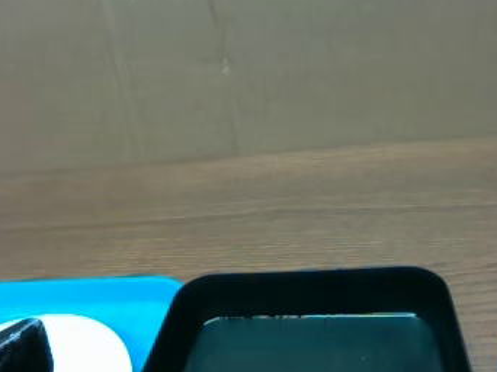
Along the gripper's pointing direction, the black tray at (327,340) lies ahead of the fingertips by 17.9 centimeters.
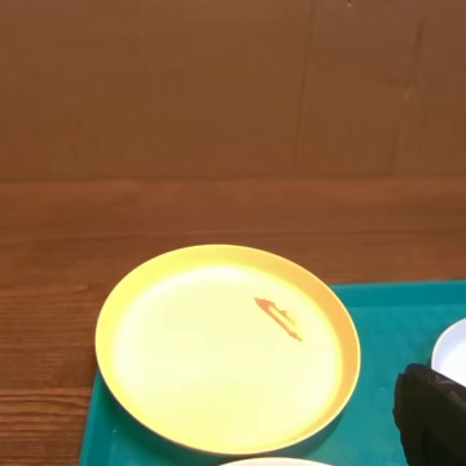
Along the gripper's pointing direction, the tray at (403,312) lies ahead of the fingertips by 22.1 centimeters.
